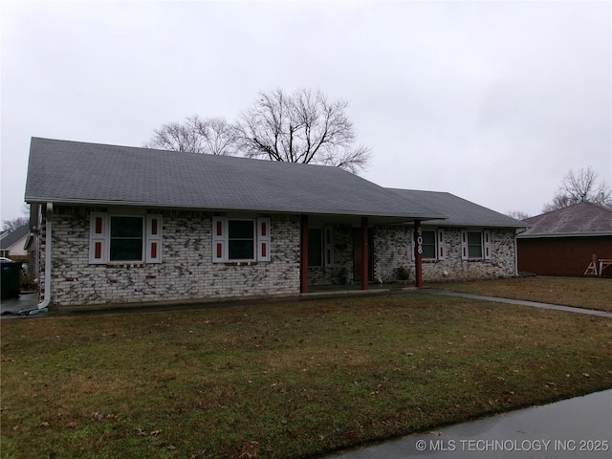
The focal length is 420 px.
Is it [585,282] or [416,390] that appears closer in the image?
[416,390]

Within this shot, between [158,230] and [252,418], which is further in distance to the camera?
[158,230]

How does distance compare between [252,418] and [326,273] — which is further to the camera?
[326,273]

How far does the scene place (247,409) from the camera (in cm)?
392

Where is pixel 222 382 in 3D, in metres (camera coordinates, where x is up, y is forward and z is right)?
(-1.72, 4.66, -0.94)

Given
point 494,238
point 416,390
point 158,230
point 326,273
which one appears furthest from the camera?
point 494,238

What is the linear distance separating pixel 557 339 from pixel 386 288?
26.2ft

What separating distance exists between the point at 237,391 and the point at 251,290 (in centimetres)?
790

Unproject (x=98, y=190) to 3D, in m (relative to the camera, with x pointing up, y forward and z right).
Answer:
(0.96, 10.34, -5.17)

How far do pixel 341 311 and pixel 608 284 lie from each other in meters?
13.1

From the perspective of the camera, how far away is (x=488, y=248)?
1908 cm

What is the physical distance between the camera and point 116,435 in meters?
3.40

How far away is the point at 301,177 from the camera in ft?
53.0

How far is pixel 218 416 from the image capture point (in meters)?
3.76

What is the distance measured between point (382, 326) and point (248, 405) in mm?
4450

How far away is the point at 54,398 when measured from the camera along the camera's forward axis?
418 cm

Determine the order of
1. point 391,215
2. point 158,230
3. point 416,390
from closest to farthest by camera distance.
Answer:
point 416,390, point 158,230, point 391,215

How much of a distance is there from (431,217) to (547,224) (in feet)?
46.7

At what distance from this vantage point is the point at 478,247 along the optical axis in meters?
19.0

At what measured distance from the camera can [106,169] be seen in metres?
12.1

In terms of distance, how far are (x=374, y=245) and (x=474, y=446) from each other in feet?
44.5

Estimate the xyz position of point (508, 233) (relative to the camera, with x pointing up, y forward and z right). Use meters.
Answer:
(-0.21, 19.83, 9.64)

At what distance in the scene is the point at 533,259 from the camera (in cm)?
2394
